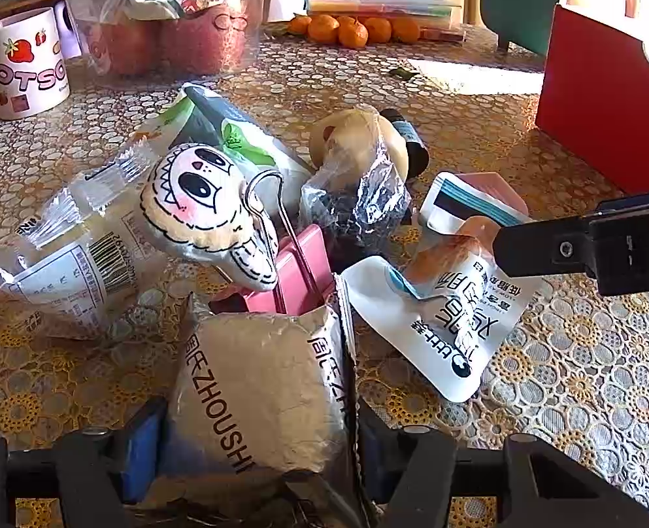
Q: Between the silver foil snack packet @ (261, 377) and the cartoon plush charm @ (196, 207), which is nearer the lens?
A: silver foil snack packet
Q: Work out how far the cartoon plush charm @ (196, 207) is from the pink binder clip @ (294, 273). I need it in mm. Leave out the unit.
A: 54
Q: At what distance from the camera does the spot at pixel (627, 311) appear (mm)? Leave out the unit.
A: 217
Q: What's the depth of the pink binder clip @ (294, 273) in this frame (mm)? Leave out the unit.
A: 188
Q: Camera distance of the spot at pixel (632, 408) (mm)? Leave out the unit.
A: 173
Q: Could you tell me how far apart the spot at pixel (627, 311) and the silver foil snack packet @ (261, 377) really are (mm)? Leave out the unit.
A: 197
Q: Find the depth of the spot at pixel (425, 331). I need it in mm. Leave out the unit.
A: 182
